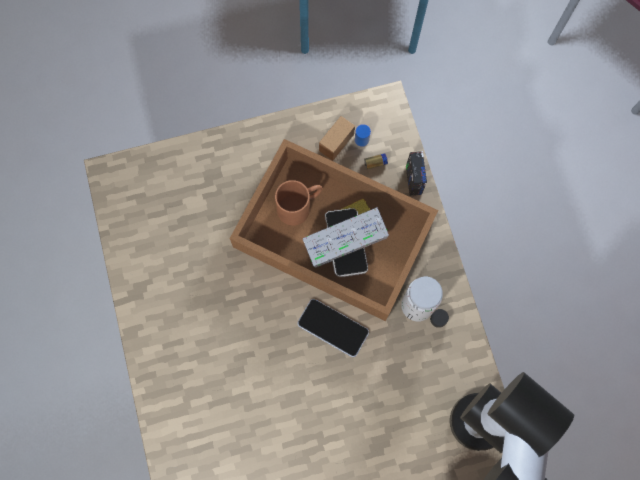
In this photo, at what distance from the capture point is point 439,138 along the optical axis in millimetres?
2676

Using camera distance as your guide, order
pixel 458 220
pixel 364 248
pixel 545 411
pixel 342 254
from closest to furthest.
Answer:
pixel 545 411 → pixel 342 254 → pixel 364 248 → pixel 458 220

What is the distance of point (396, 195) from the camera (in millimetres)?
1720

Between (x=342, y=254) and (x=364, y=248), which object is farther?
(x=364, y=248)

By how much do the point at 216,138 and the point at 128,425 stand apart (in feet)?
3.46

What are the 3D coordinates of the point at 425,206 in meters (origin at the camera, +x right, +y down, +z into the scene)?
(0.232, -0.074, 1.713)

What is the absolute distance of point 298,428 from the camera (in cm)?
165.6

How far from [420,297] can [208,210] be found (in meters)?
0.53

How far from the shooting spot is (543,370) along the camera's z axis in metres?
2.46

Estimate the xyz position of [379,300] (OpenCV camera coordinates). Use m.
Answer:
(0.132, 0.134, 1.729)

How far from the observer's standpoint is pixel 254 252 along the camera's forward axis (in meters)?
1.70

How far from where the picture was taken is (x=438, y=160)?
8.709 ft

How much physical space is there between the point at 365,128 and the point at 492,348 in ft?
3.34

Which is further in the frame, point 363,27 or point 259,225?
point 363,27

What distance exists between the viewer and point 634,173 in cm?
264.7

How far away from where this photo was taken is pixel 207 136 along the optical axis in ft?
6.02

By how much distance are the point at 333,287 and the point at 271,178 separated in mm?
290
